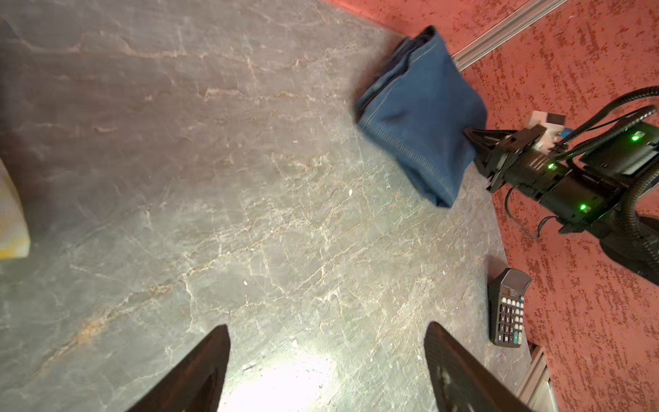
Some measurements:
<question>Could you check which is nearer to the camera, the spot at <565, 92> or the spot at <352, 43>?</question>
<answer>The spot at <352, 43></answer>
<question>What is the depth value of the spot at <478, 177>? Give it in mm.</question>
<answer>553 millimetres</answer>
<question>Who's closer to the camera, the spot at <403, 273> or the spot at <198, 254>?</question>
<answer>The spot at <198, 254></answer>
